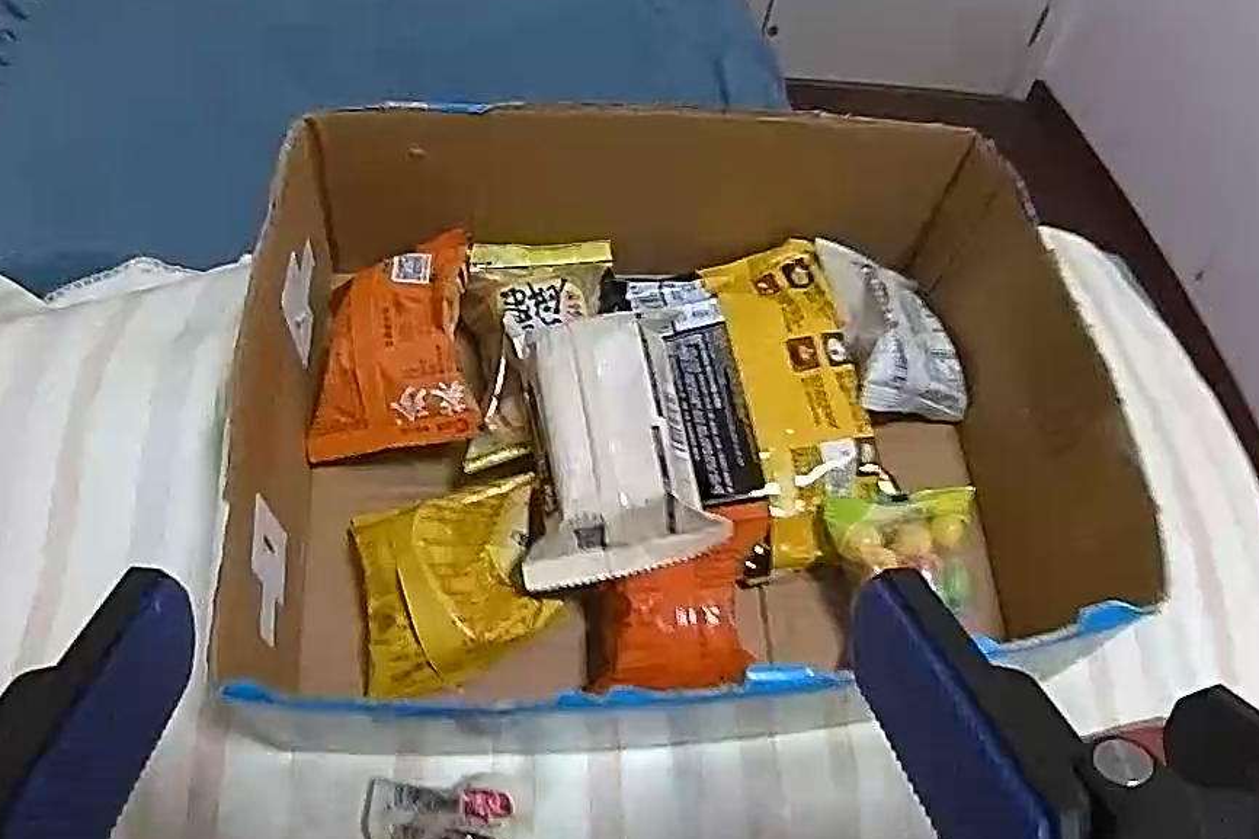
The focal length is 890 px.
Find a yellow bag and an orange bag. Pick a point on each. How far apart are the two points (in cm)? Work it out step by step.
Yellow bag: at (448, 595), depth: about 32.3 cm
Orange bag: at (390, 355), depth: about 38.0 cm
Gap in the image plane: about 9.2 cm
Depth gap = 38.0 - 32.3 = 5.7 cm
Distance = sqrt(gap in the image plane^2 + depth gap^2) = sqrt(9.2^2 + 5.7^2) = 10.8 cm
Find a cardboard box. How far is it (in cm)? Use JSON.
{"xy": [1066, 355], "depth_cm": 33.6}
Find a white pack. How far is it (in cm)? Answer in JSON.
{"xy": [608, 442], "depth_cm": 32.9}
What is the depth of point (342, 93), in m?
1.097
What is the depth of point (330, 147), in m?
0.390
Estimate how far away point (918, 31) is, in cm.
191.6
